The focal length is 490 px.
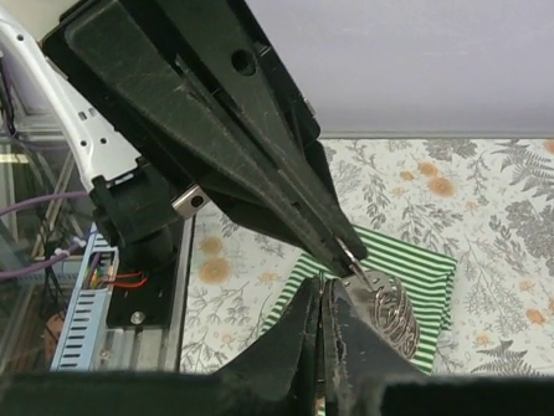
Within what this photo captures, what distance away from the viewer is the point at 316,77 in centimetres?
78.7

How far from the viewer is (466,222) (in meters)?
0.663

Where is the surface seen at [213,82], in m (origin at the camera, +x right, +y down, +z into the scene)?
(-0.022, -0.045, 0.178)

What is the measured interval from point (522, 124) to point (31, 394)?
95.3 cm

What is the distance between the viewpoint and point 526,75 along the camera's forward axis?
2.552ft

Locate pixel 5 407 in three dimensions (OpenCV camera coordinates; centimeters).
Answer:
(-1.9, 1.4, 3.4)

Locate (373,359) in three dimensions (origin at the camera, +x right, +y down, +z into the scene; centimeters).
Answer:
(1.7, 2.7, 8.3)

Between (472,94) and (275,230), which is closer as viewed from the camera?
(275,230)

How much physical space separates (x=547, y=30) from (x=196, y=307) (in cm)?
65.9

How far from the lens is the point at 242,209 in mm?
214

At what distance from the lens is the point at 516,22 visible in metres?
0.712

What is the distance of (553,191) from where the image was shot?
0.702m

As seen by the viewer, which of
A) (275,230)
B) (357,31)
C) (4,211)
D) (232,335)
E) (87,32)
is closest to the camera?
(87,32)

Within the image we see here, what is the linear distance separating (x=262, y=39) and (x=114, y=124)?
0.069 m

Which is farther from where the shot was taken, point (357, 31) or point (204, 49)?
point (357, 31)

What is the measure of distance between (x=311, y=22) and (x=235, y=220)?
57.5cm

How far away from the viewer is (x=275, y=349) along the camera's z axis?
90mm

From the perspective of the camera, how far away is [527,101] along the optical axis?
32.08 inches

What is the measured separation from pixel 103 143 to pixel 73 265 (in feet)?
0.685

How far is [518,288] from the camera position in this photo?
0.586m

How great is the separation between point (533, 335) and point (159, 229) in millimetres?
447

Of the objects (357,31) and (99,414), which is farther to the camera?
(357,31)

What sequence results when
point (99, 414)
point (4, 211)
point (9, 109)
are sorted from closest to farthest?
point (99, 414) < point (4, 211) < point (9, 109)
